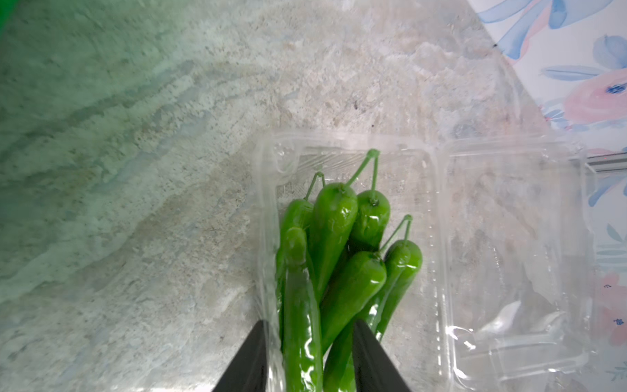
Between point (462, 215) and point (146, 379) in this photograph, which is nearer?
point (146, 379)

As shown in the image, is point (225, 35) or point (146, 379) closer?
point (146, 379)

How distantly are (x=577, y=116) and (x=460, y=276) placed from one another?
492 millimetres

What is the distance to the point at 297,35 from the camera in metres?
0.168

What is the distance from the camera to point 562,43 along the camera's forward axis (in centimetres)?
36.1

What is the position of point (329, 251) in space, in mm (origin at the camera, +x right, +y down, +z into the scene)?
(8, 29, 129)

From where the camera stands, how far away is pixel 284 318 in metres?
0.123

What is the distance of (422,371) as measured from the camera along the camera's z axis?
225 mm

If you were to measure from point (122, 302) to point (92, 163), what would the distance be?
64 millimetres

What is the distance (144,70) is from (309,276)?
13.2cm

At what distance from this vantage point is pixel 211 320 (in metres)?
0.132

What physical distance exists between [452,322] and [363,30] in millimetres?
290

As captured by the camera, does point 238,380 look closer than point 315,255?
Yes

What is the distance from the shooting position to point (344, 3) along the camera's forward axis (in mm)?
192

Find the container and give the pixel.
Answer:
(272, 207)

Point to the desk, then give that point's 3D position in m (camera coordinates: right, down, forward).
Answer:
(146, 165), at (-0.086, -0.015, 0.119)

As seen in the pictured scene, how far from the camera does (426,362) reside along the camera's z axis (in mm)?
229

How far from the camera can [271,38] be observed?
0.157m

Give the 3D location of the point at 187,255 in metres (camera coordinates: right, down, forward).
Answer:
(-0.069, 0.031, 0.127)
